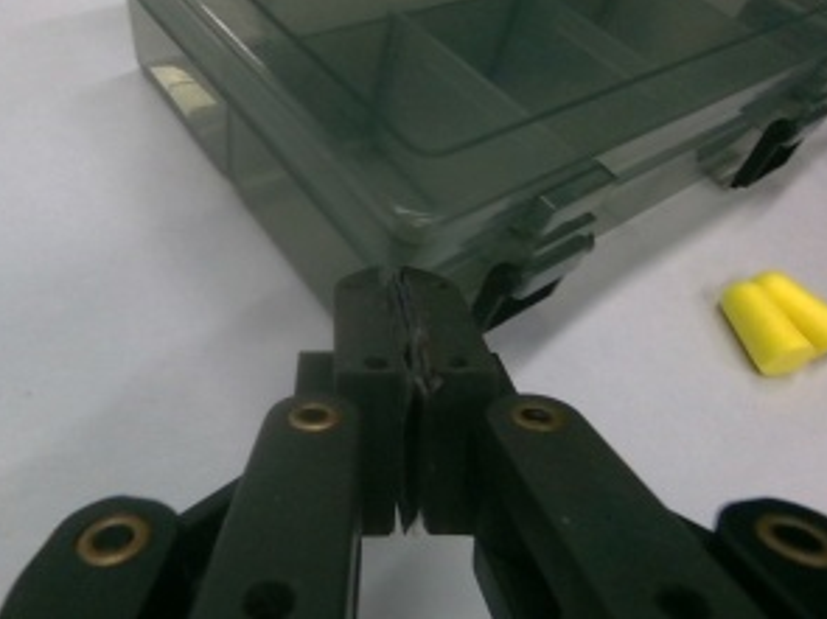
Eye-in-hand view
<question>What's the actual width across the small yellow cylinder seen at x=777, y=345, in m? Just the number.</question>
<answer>0.011</answer>
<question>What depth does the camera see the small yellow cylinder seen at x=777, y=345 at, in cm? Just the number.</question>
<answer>14.4</answer>
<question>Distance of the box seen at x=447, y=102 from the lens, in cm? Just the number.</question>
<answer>12.8</answer>
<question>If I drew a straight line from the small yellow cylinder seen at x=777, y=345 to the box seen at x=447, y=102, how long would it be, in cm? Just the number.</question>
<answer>9.9</answer>
